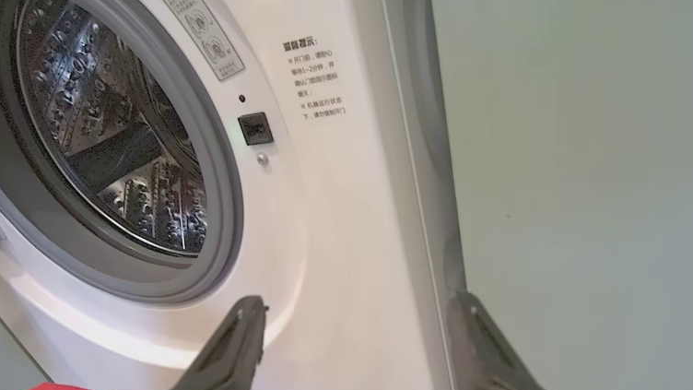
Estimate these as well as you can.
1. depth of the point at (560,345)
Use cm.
32.8
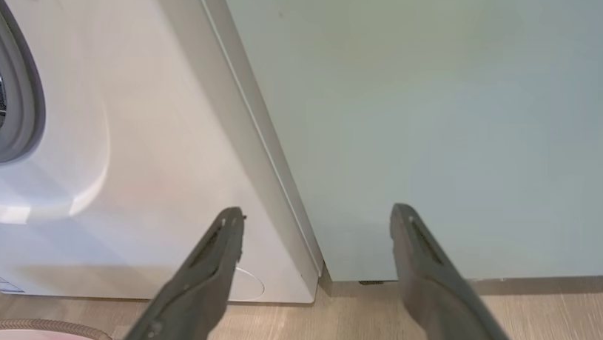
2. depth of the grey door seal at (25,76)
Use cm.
30.1
